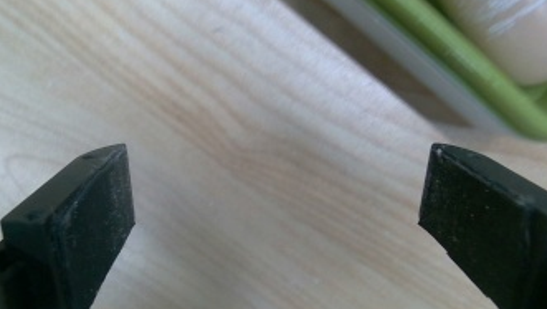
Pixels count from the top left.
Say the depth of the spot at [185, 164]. 140 millimetres
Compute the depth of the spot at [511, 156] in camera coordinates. 159 millimetres
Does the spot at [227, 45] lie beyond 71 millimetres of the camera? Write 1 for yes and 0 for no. 1
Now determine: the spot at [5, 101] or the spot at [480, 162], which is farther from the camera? the spot at [5, 101]
